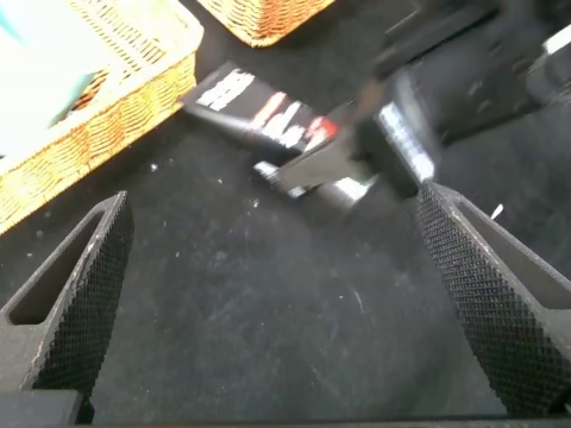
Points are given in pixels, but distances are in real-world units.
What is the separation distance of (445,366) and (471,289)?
0.246m

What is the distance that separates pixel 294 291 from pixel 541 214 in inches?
10.18

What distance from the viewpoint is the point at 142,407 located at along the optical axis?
0.248 m

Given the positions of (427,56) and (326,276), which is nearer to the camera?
(427,56)

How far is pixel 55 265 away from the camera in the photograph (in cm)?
8.0

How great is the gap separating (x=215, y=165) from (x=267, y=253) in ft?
0.289

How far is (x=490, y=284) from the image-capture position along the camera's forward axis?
89 mm

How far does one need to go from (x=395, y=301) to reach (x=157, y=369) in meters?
0.191

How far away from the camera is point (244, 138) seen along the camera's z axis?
0.230 meters

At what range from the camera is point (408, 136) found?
0.180 meters

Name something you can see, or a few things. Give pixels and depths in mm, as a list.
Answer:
- tube (257,106): 238 mm

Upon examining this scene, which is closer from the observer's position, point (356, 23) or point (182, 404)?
point (182, 404)

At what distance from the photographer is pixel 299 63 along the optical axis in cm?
39.1

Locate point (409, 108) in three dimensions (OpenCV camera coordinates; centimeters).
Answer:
(5.5, -4.8, 18.0)

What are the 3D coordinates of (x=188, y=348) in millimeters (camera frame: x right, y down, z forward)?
(-70, 96, 269)

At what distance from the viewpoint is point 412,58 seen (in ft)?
0.590

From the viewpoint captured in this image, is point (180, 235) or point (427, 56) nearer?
point (427, 56)

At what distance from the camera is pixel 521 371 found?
0.265ft
